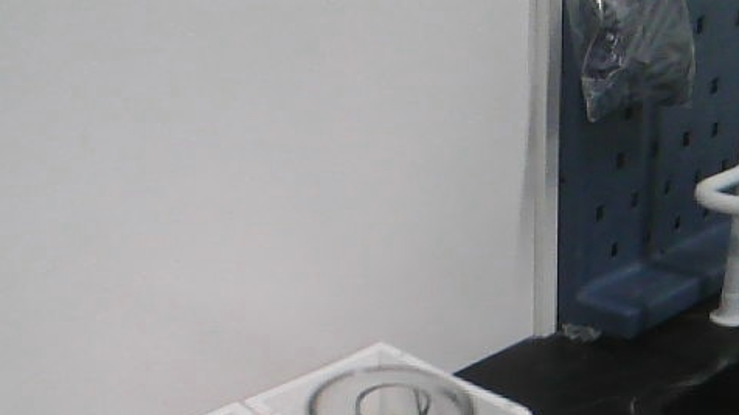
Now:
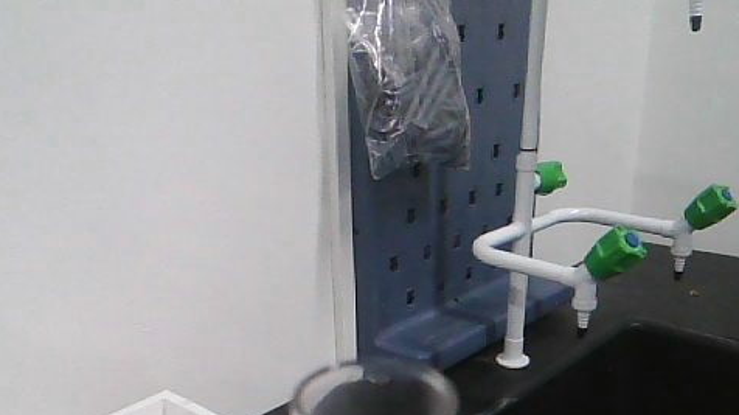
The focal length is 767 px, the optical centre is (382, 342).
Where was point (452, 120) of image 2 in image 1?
[676, 53]
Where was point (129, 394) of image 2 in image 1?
[340, 344]
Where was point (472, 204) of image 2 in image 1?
[686, 146]
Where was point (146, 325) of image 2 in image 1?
[356, 277]
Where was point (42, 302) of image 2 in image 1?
[266, 254]
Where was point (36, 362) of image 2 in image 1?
[260, 312]
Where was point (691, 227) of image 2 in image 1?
out of view
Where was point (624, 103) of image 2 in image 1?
out of view
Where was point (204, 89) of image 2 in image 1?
[417, 35]
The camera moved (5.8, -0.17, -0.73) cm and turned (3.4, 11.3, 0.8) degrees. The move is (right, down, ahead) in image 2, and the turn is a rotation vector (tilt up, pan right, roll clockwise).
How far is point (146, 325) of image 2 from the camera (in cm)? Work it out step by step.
In image 1: (356, 277)
Lens distortion: small
Corrected for the turn = (356, 277) rotated by (-3.4, -11.3, -0.8) degrees = (201, 323)
Disparity in x = 201 - 146 = 55 px
Pixels from centre = 201 - 382 = -181 px
Depth = (focal length * move right - pixels from centre * move ahead) / disparity = (767 * 5.8 - (-181) * (-0.73)) / 55 = (4448.6 - 132.13) / 55 = 4316.47 / 55 = 78.5 cm
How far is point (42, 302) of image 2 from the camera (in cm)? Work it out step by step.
In image 1: (266, 254)
Lens distortion: small
Corrected for the turn = (266, 254) rotated by (-3.4, -11.3, -0.8) degrees = (104, 299)
Disparity in x = 104 - 42 = 62 px
Pixels from centre = 104 - 382 = -278 px
Depth = (focal length * move right - pixels from centre * move ahead) / disparity = (767 * 5.8 - (-278) * (-0.73)) / 62 = (4448.6 - 202.94) / 62 = 4245.66 / 62 = 68.5 cm
